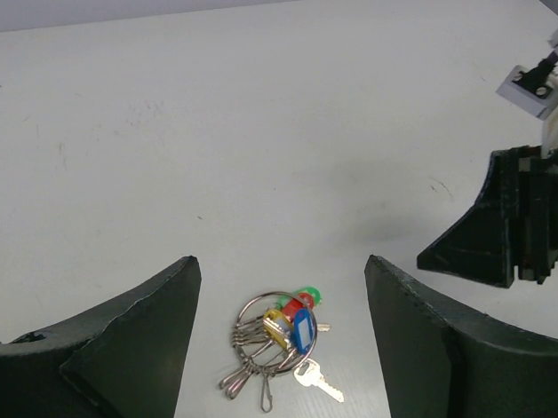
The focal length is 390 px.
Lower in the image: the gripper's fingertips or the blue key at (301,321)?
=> the blue key at (301,321)
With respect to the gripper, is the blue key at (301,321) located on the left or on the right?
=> right
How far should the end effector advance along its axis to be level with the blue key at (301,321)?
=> 3.5 inches
